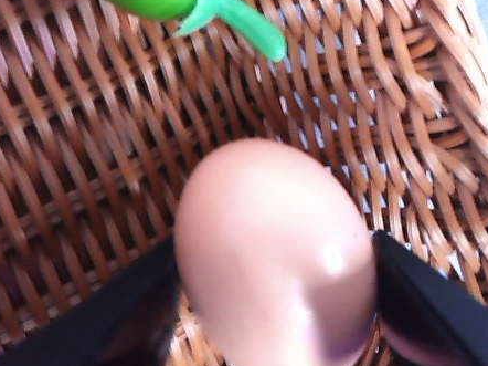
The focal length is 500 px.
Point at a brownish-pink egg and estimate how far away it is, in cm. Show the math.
Position in the image: (274, 252)
Endpoints: (193, 310), (360, 217)
Apparent span = √((360 - 193)² + (310 - 217)²) = 191 px
Real span ≈ 4.0 cm
Depth = focal length · real span / apparent span = 500 · 4.0 / 191 = 10.5 cm
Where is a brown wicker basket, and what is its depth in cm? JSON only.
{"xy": [67, 116], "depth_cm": 11.6}
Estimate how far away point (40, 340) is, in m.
0.077
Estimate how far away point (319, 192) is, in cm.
10.4
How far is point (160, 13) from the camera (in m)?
0.101
